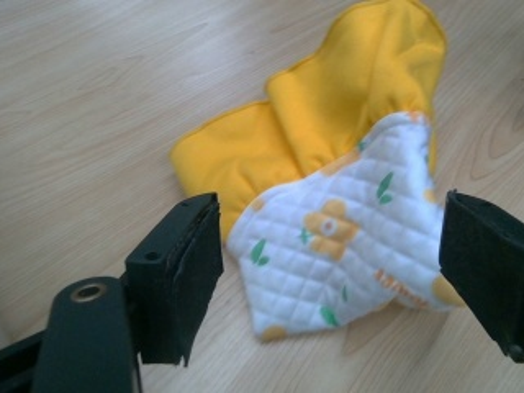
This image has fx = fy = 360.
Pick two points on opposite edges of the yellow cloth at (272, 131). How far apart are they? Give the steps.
Physical size: about 17.3 cm
Edge pixels: (182, 186), (440, 31)
Size in the image = sqrt((440 - 182)^2 + (186 - 31)^2) = 301 px
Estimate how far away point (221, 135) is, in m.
0.223
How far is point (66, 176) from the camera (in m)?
0.238
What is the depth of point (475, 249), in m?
0.085
